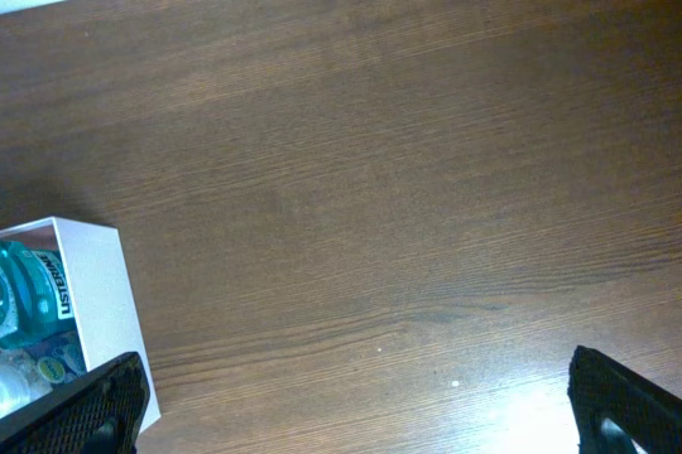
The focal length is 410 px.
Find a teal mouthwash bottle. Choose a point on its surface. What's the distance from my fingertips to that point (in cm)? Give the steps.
Where the fingertips would meet: at (342, 375), depth ≈ 9.5 cm
Teal mouthwash bottle: at (6, 294), depth ≈ 27.7 cm
Ahead = object depth - fingertip depth = 27.7 - 9.5 = 18.2 cm
Right of the fingertips ≈ -23.0 cm
Down from the fingertips ≈ 1.2 cm
Total distance = √(ahead² + right² + down²) = √(18.2² + (-23.0)² + 1.2²) = 29.4 cm
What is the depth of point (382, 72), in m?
0.431
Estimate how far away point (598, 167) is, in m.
0.420
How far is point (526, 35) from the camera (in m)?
0.438
